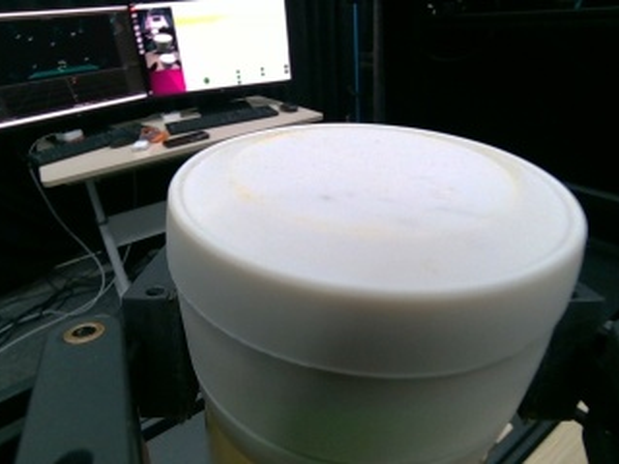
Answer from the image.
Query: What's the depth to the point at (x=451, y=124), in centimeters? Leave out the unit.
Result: 123.0
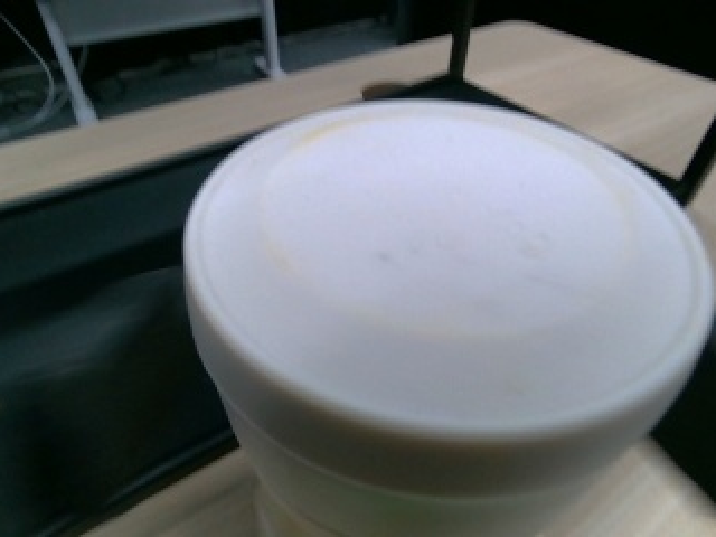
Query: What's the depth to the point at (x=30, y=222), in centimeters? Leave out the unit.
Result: 27.8
